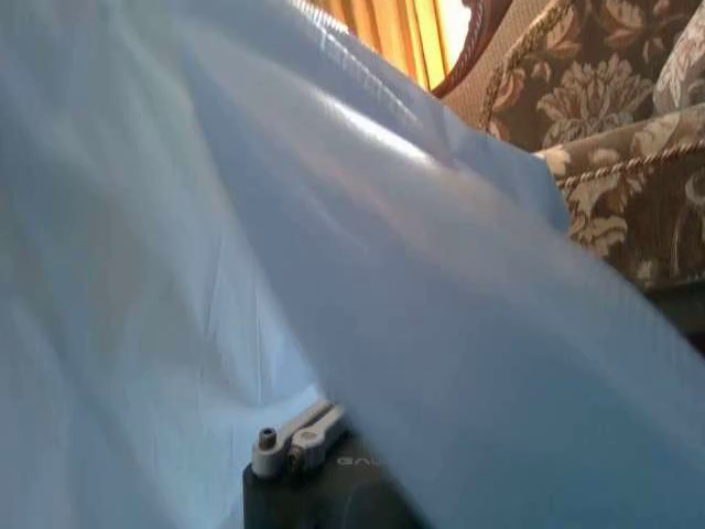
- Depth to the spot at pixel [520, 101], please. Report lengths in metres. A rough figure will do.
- The depth is 1.16 metres.
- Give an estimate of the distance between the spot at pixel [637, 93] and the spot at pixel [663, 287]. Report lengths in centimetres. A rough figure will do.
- It's about 68 centimetres.
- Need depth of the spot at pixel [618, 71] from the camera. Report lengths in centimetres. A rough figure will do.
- Roughly 107 centimetres.
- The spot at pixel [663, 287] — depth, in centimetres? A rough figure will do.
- The spot at pixel [663, 287] sits about 60 centimetres away.
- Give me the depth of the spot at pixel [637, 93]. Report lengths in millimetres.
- Roughly 1049 millimetres from the viewpoint.
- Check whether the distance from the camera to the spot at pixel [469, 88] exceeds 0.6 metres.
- yes
